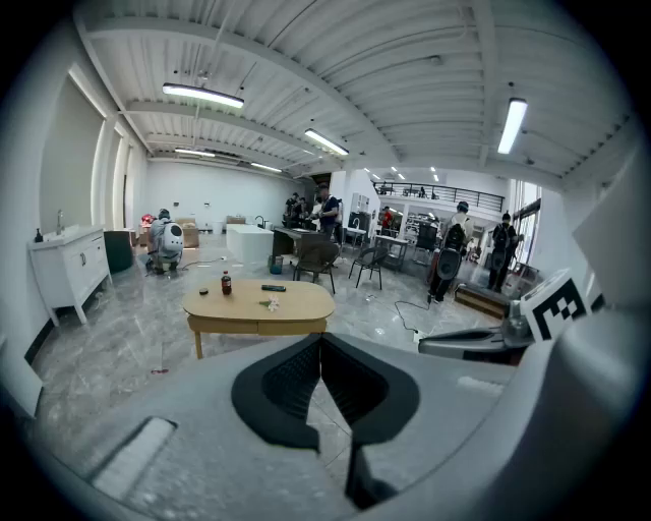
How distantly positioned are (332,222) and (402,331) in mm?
2131

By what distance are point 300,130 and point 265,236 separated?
2.573m

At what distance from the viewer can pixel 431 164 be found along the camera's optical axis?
279.7 cm

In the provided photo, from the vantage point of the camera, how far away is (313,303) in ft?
3.308

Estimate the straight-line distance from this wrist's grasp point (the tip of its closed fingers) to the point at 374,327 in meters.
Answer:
1.668

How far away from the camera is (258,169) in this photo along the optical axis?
4955mm

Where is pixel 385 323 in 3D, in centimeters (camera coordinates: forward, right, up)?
(162.1, 72.1, -73.8)

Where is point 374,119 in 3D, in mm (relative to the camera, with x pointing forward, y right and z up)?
(2104, 936, 2485)

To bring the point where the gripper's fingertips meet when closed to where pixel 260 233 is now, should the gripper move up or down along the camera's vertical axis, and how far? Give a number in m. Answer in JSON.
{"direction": "up", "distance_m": 0.542}

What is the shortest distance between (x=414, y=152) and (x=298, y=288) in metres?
4.008

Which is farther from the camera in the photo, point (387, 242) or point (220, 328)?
point (387, 242)

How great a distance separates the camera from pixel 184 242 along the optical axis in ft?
9.612

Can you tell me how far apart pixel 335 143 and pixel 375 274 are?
293.7cm

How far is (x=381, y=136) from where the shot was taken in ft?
8.158

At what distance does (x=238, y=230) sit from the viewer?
2.874 m

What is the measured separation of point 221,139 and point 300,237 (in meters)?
4.199

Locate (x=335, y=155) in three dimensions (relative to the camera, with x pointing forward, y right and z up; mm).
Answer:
(4161, 395, 3162)

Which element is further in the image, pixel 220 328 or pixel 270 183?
pixel 270 183

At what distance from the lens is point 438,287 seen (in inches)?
90.67

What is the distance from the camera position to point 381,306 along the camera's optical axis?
1.973 meters

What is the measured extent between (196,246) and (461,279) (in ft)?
20.567

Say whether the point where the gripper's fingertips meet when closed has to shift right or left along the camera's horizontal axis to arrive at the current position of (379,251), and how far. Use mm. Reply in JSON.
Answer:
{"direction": "right", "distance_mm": 948}

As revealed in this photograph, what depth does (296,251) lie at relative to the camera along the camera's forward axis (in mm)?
2837

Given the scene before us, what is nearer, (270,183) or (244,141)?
(244,141)

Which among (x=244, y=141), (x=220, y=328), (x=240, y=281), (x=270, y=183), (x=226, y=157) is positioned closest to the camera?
(x=220, y=328)

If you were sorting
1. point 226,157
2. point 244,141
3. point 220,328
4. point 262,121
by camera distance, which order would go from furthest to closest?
point 226,157 → point 244,141 → point 262,121 → point 220,328

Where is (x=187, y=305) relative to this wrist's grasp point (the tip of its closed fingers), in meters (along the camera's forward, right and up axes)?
(0.603, -0.796, -0.222)
